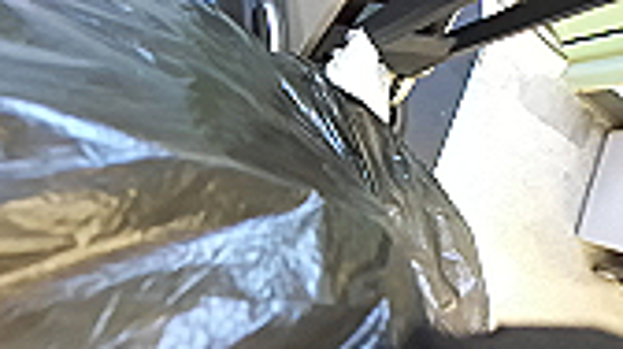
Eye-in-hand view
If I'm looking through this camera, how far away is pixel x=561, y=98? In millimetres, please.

~1192 mm

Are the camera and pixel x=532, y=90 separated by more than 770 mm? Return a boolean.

true

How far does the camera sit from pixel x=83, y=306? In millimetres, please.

~82 mm

